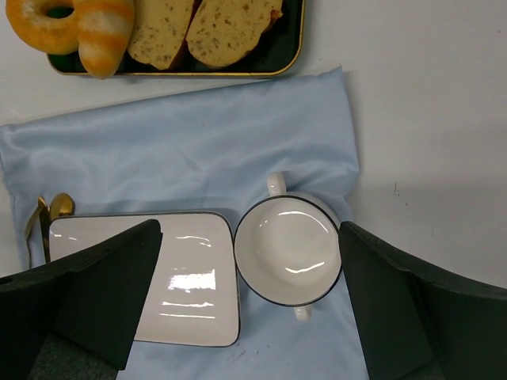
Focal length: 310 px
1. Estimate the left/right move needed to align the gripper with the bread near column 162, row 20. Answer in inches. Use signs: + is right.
-4.0
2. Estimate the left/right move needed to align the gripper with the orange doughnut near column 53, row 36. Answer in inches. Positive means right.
-8.9
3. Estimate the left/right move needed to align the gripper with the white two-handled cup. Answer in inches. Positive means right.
1.3
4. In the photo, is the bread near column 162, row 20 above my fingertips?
yes
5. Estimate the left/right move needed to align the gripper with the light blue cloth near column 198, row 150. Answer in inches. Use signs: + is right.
-2.6
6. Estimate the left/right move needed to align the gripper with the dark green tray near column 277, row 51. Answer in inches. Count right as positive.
0.9
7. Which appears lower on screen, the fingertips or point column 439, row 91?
the fingertips
